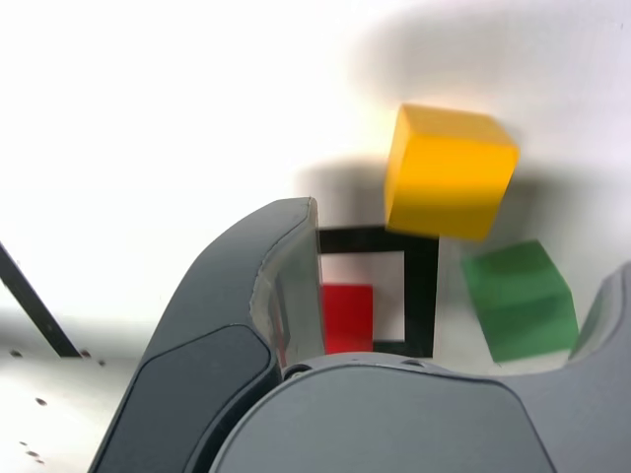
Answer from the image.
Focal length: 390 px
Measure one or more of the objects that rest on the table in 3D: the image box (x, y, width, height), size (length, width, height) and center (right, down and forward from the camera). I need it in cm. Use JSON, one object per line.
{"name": "yellow cube", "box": [385, 104, 134, 136], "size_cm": [4.1, 4.0, 4.2], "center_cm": [5.1, -2.9, 16.0]}
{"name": "green cube", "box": [462, 241, 117, 122], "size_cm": [4.0, 3.8, 4.0], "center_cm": [10.2, 3.1, 19.5]}

